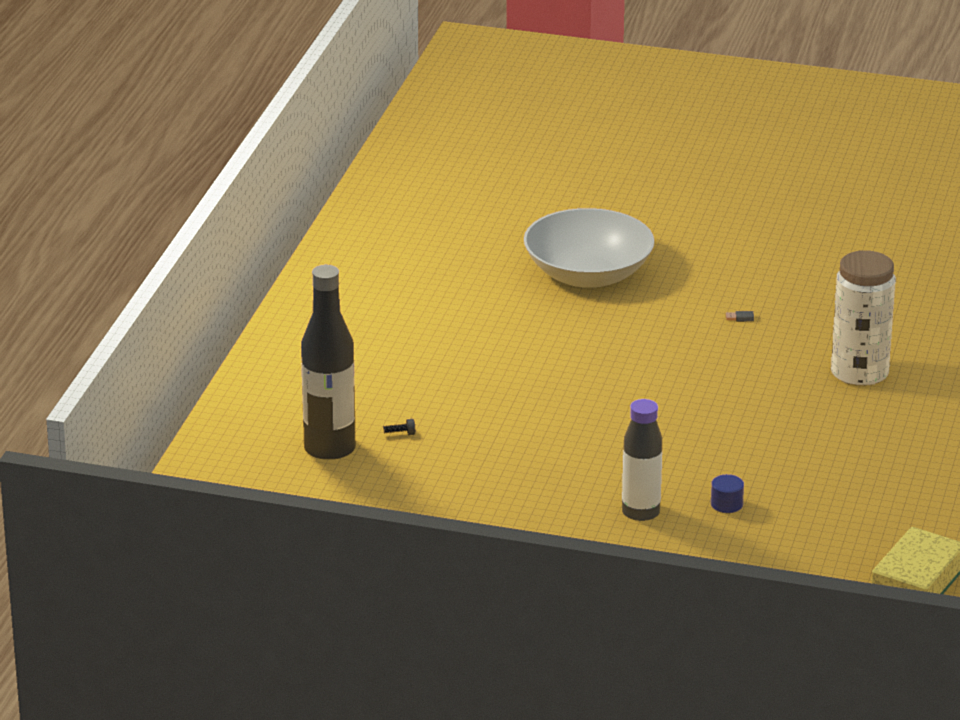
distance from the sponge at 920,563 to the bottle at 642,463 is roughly 0.3 metres
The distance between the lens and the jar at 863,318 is 4.1 metres.
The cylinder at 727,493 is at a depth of 3.9 metres.
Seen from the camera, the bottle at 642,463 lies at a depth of 3.9 metres.
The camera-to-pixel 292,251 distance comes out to 4.6 metres.
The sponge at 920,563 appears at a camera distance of 3.8 metres.
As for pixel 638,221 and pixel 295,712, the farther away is pixel 638,221.
